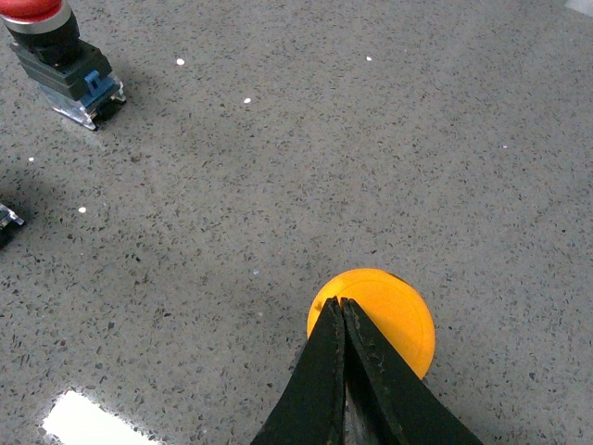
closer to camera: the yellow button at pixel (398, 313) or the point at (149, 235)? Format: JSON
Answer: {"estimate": "yellow button at pixel (398, 313)"}
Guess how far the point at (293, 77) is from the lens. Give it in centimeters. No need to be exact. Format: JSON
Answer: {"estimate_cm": 26}
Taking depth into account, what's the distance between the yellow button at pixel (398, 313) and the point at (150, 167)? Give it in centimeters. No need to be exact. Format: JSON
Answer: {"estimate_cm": 17}
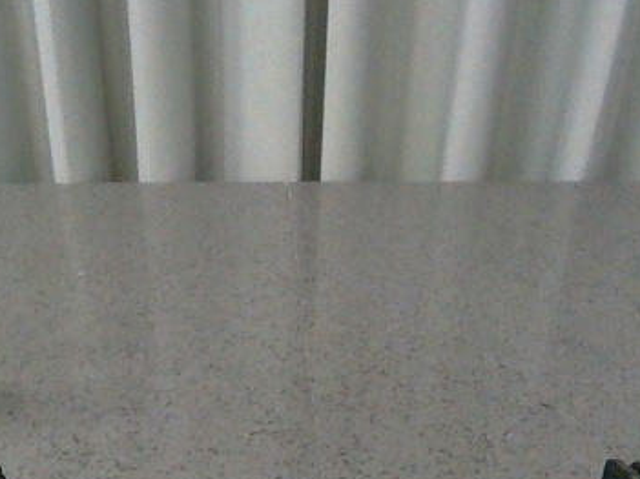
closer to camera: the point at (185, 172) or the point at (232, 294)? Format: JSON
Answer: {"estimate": "point at (232, 294)"}
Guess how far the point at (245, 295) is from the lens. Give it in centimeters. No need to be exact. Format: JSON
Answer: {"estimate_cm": 49}
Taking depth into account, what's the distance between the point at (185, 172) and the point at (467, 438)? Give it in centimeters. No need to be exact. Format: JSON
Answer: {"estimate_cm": 45}
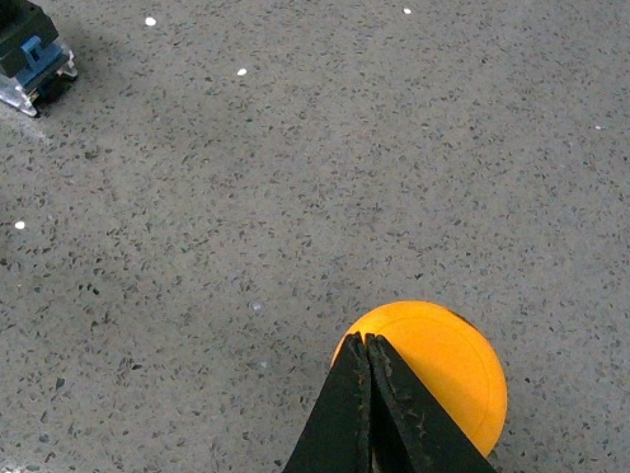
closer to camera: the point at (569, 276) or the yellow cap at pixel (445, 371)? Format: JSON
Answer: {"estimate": "yellow cap at pixel (445, 371)"}
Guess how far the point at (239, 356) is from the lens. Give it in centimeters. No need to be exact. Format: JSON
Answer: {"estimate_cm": 18}
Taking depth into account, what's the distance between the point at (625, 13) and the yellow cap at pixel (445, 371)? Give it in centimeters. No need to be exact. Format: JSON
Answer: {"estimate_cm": 28}
